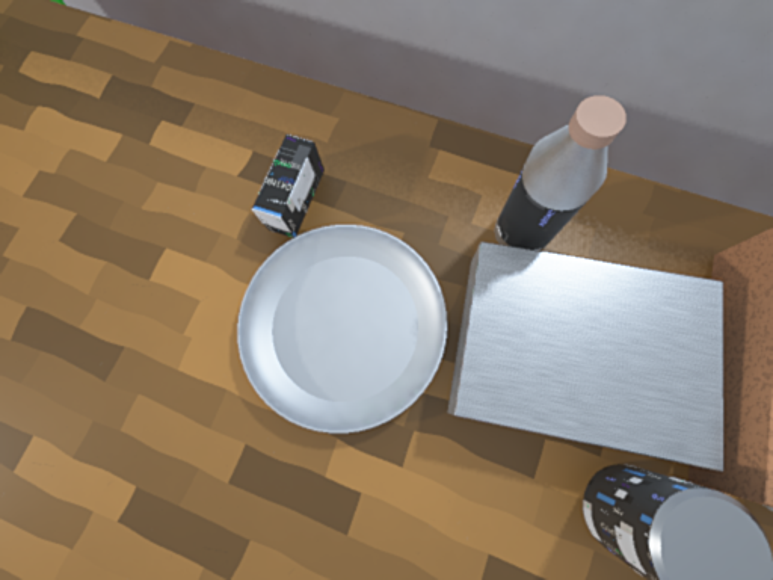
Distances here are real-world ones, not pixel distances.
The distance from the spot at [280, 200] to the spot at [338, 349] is 15.6 centimeters.
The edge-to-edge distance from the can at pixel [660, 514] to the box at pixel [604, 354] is 1.2 centimeters.
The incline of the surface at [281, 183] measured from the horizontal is 0°.
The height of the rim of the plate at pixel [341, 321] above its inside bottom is 2.2 centimeters.
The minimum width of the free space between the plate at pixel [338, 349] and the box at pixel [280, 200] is 1.1 centimeters.
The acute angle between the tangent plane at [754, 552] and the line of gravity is 90°.
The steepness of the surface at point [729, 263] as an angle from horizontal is 90°.
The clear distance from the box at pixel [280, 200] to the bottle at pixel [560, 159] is 19.8 centimeters.
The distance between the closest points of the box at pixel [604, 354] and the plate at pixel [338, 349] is 1.4 centimeters.
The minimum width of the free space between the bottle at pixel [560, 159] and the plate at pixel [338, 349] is 8.2 centimeters.
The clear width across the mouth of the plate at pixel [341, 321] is 19.6 centimeters.
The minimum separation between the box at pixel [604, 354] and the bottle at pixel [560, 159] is 1.6 centimeters.
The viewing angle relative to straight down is 15°.
